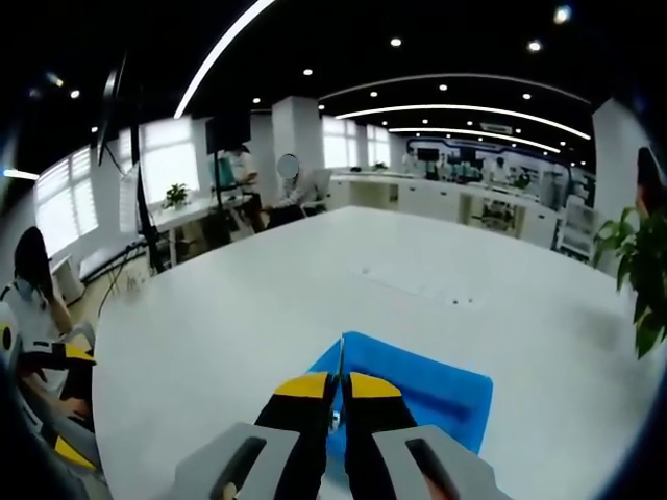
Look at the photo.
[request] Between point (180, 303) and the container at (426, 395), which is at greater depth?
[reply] Point (180, 303) is more distant.
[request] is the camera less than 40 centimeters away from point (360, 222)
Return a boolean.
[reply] False
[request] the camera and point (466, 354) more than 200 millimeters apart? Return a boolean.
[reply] True
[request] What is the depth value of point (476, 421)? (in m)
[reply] Point (476, 421) sits about 0.128 meters away.
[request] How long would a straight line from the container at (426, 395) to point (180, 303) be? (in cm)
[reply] roughly 46.5 centimeters
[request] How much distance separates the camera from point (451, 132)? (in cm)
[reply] It's roughly 436.9 centimeters from the lens.
